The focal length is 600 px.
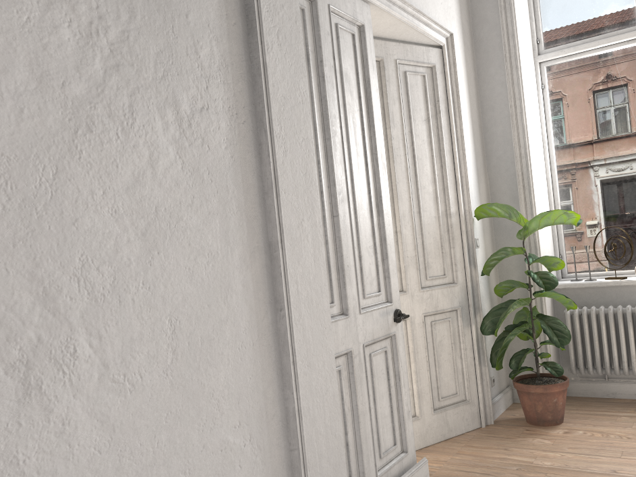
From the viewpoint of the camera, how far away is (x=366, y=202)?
3.31m

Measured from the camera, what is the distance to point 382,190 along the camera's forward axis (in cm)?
344

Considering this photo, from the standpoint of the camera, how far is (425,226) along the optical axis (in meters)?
4.23

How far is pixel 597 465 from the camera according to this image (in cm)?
344

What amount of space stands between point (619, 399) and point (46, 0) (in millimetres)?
4739

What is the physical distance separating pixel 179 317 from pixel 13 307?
58 cm

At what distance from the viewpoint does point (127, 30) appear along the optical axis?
78.3 inches

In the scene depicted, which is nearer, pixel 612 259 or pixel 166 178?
pixel 166 178

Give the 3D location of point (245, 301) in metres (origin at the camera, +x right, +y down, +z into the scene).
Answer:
(-0.28, 0.24, 2.34)

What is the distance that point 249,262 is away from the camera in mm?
2381

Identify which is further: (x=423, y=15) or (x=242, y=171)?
(x=423, y=15)

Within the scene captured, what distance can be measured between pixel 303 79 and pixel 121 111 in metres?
1.12

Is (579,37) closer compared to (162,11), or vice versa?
(162,11)

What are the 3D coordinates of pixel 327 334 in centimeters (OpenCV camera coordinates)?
(4, 45, 279)

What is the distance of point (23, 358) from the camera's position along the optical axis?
62.5 inches

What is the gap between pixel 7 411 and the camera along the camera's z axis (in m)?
1.54

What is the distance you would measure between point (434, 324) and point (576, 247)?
5.71ft

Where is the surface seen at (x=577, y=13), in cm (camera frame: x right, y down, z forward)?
(218, -189, 503)

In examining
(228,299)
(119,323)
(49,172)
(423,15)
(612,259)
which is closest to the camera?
(49,172)

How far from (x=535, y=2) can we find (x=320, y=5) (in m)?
2.97

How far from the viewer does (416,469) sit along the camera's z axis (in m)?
3.35

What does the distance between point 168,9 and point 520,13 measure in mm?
3704

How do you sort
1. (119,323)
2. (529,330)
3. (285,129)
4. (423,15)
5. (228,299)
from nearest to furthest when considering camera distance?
(119,323)
(228,299)
(285,129)
(423,15)
(529,330)
